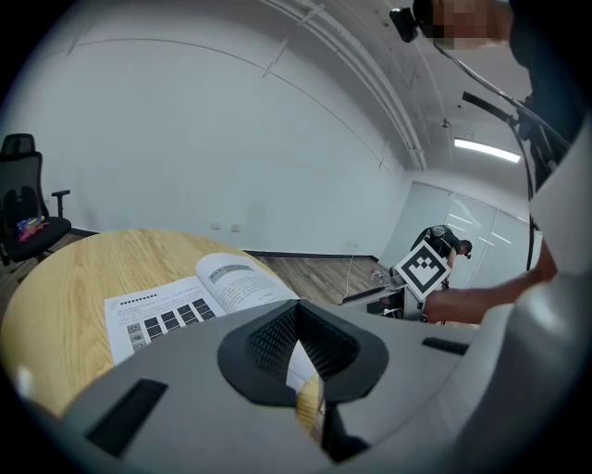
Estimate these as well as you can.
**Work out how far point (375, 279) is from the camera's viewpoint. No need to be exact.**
Approximately 96 inches.

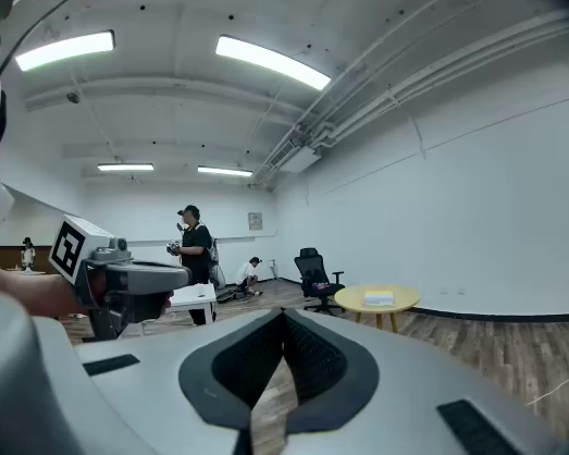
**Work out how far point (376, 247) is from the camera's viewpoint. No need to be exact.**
Approximately 94 inches.

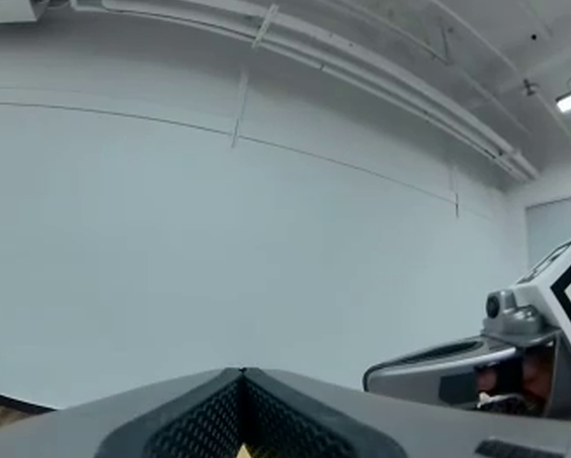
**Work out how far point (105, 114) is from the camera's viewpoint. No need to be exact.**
Approximately 59 inches.

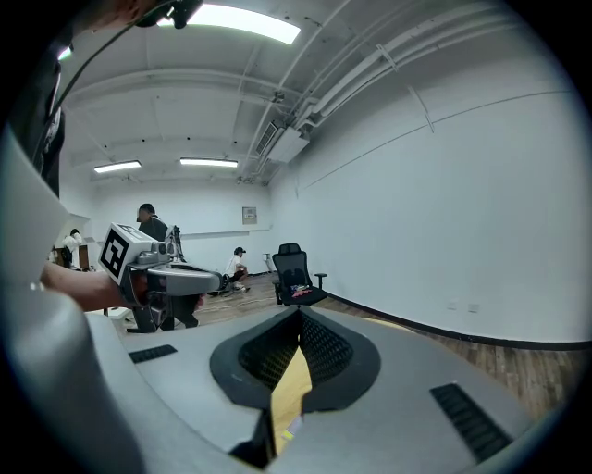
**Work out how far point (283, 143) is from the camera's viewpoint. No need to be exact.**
Approximately 89 inches.

